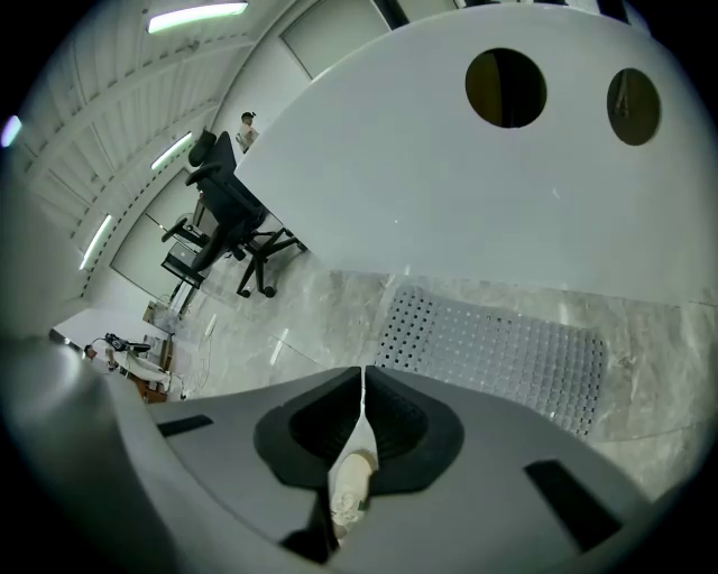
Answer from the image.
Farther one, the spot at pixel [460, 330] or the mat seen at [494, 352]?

The spot at pixel [460, 330]

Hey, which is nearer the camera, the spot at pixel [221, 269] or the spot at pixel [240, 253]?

The spot at pixel [240, 253]

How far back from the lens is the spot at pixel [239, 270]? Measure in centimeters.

162 cm

